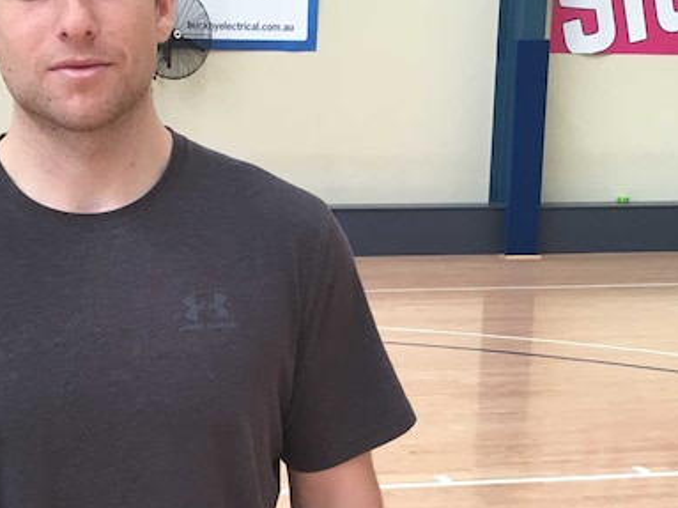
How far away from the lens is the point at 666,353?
232 inches

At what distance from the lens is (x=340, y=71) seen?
28.3ft

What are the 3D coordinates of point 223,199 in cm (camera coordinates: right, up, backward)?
(-11, 5, -104)

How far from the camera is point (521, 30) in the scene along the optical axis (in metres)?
8.59

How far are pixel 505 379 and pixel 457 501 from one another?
161 centimetres

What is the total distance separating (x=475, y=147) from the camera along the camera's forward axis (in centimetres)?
906

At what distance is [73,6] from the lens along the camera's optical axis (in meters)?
0.92

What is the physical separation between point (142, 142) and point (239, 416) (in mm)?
267

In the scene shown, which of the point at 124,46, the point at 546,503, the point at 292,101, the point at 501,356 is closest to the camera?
the point at 124,46

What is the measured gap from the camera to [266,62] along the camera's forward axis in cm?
846

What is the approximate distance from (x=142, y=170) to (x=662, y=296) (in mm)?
6838

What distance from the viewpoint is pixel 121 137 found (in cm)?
99

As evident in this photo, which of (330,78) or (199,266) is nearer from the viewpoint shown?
(199,266)

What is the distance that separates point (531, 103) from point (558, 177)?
2.54 ft

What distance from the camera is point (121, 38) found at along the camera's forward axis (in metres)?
0.95

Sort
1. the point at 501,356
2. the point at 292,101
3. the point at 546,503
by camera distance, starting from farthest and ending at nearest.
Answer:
the point at 292,101 > the point at 501,356 > the point at 546,503

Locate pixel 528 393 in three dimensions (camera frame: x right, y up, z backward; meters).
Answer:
(0.84, -0.63, -5.04)

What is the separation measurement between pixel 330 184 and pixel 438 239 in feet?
3.14

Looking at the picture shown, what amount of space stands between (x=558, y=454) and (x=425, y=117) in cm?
499

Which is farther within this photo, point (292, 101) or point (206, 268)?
point (292, 101)

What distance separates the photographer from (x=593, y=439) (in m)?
4.43

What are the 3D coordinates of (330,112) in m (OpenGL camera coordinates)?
(-0.08, 1.09, -8.64)

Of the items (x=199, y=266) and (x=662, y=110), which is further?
(x=662, y=110)
